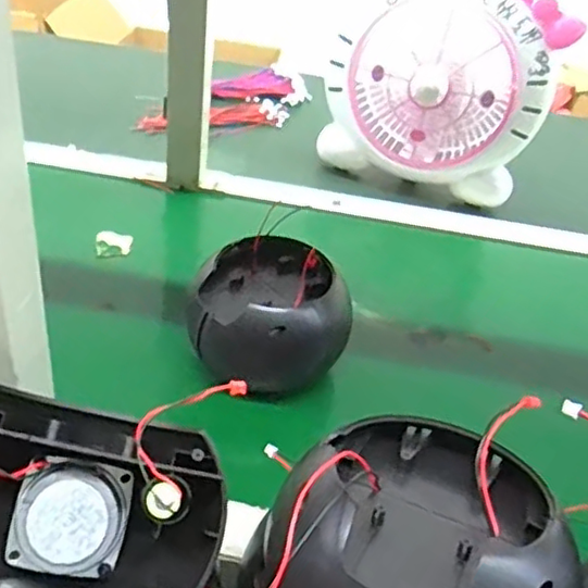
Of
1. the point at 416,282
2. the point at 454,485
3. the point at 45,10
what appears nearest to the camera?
the point at 454,485

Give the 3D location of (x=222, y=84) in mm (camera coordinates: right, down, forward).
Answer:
(-106, -310, 1008)

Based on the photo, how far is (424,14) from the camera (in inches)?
29.96

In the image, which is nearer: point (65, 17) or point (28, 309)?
point (28, 309)

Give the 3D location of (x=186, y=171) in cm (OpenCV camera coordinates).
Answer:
(-12.5, -14.2, 79.1)

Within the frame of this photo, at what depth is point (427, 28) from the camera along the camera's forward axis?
768 mm

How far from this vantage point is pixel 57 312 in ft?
2.00

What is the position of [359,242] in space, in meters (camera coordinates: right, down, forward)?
(0.085, -0.067, 0.899)

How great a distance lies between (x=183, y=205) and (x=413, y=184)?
29.6cm

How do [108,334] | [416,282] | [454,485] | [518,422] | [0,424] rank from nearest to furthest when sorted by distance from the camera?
[0,424] < [454,485] < [108,334] < [518,422] < [416,282]

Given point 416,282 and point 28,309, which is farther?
point 416,282

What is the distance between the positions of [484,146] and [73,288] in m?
0.49

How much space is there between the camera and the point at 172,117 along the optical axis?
76.1cm

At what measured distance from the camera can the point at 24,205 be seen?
0.34 m

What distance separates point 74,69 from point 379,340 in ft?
2.16

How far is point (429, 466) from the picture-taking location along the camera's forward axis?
1.126 feet

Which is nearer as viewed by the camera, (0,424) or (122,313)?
(0,424)

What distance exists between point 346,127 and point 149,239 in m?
0.28

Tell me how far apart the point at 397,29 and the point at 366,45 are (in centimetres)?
3.8

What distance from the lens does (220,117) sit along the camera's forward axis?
96.5 centimetres

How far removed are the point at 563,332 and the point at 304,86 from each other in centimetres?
52.5

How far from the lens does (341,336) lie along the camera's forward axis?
1.818ft

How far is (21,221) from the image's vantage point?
341mm
